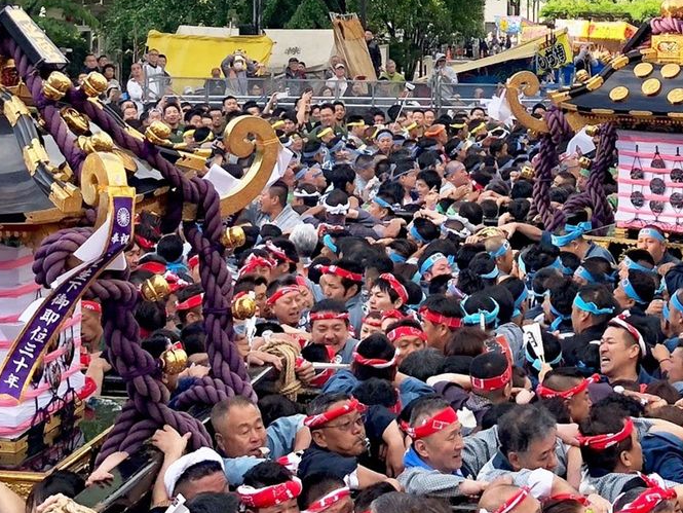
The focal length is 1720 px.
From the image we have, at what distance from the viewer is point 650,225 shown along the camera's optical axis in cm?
1624

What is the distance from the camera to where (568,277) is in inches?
485

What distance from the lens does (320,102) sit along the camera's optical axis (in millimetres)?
29947

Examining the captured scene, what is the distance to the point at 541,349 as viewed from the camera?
10.2m

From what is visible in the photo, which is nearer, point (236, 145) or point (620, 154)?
point (236, 145)

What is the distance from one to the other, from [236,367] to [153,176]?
1.03 meters

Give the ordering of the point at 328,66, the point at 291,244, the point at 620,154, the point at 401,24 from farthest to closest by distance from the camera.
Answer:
the point at 401,24, the point at 328,66, the point at 620,154, the point at 291,244

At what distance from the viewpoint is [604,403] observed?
7746mm

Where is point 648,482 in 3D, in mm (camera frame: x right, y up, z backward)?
(1183, -870, -6642)

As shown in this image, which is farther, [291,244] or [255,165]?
[291,244]

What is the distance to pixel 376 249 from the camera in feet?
41.4

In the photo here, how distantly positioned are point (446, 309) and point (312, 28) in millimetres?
30075

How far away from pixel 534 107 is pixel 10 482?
37.9ft

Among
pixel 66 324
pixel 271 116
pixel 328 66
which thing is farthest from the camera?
pixel 328 66

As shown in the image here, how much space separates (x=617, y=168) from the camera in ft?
54.8

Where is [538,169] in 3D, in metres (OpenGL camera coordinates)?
(1.98, 0.88, -17.24)

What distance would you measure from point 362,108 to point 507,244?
16.7m

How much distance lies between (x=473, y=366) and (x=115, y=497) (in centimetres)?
261

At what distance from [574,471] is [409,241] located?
6669 mm

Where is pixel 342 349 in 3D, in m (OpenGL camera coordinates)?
(0.01, -0.55, -10.31)

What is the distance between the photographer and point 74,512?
252 inches

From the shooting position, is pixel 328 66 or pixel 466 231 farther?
pixel 328 66

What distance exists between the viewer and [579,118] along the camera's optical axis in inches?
650
